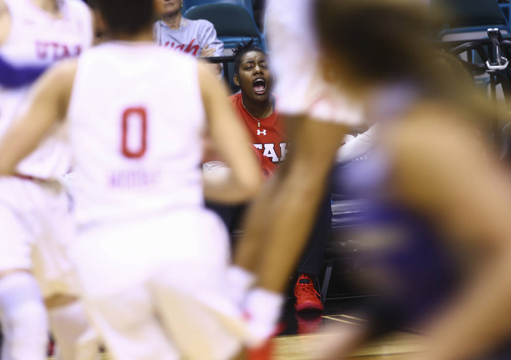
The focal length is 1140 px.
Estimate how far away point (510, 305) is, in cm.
278.9
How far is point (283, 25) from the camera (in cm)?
403.5
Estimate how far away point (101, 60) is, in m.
3.506
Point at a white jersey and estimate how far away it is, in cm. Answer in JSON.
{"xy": [135, 132], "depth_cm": 345.4}
